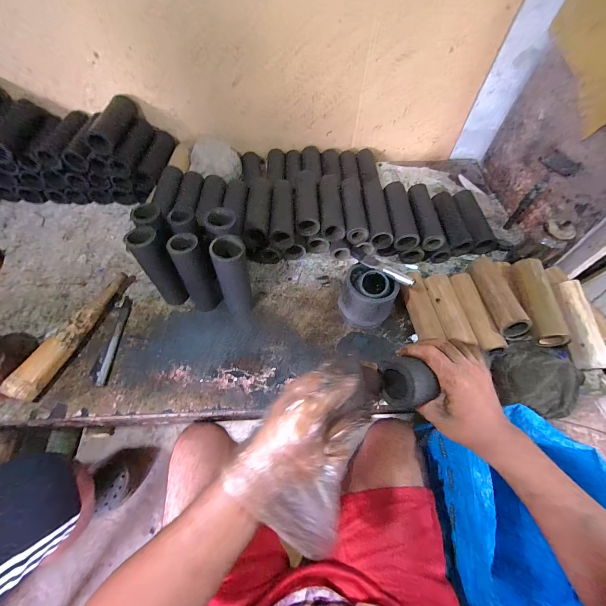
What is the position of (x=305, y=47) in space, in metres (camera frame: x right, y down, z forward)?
(0.005, -0.594, 0.681)

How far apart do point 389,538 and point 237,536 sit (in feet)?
1.03

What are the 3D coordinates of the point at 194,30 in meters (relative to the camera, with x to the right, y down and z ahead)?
(-0.241, -0.608, 0.653)

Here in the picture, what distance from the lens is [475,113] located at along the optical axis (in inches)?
32.68

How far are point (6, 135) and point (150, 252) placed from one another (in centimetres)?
50.5

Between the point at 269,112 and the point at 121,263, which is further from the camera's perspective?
the point at 269,112

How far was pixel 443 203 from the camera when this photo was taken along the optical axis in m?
0.75

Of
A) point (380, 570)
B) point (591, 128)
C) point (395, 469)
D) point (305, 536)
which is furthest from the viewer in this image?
point (591, 128)

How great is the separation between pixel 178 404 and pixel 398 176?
2.765 ft

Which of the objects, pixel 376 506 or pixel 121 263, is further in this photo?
pixel 121 263

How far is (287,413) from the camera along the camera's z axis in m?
0.29

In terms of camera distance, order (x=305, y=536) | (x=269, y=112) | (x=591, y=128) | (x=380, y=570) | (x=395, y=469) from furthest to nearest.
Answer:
(x=269, y=112) → (x=591, y=128) → (x=395, y=469) → (x=380, y=570) → (x=305, y=536)

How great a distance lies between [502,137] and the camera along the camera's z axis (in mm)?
827

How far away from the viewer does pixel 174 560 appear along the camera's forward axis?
263mm

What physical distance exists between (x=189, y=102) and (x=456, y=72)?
2.250 feet

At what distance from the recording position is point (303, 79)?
734mm

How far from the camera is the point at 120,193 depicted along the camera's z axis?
0.77m

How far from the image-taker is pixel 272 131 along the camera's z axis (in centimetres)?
83.2

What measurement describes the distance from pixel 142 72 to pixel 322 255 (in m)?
0.62

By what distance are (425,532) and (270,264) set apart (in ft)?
1.90

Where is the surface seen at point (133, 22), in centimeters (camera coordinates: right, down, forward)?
(-37.0, -61.2, 64.0)

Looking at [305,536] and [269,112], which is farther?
[269,112]

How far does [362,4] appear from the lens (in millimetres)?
623
